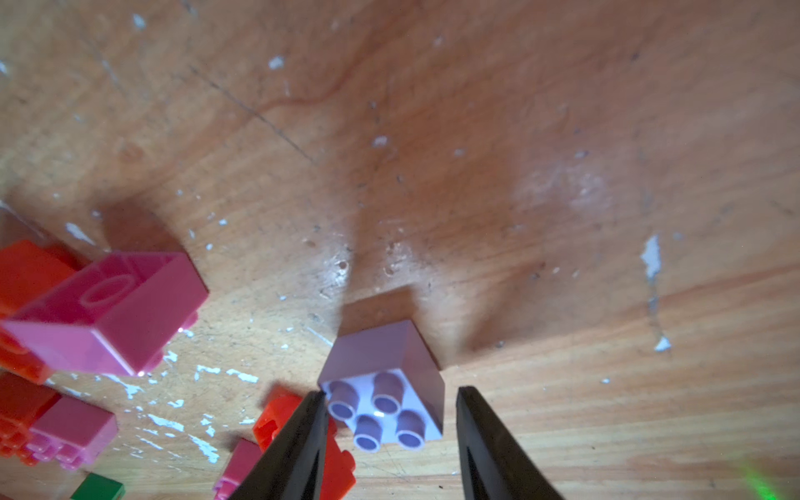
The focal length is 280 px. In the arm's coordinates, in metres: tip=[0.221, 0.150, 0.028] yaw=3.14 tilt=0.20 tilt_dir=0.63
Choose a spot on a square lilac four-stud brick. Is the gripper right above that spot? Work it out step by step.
Square lilac four-stud brick: at (381, 368)
Where the gripper would land: (393, 403)
Gap right in the image ≈ -0.003 m
Gap up in the image ≈ 0.020 m
Image right, in the arm's axes = (cos(yaw), sin(yaw)) = (cos(3.14), sin(3.14)) = (-1.000, 0.002)
Image up, in the arm's axes = (-sin(yaw), cos(yaw)) = (-0.002, -1.000)
Move = gap right * image right + gap up * image up = -0.003 * (-1.000, 0.002) + 0.020 * (-0.002, -1.000) = (0.003, -0.020) m
Target = tip + move = (0.221, 0.150) + (0.003, -0.020) = (0.224, 0.130) m
Distance to move = sqrt(0.003^2 + (-0.020)^2) = 0.02022 m
Lined up (within 0.02 m)? 0.02022 >= 0.02, so no
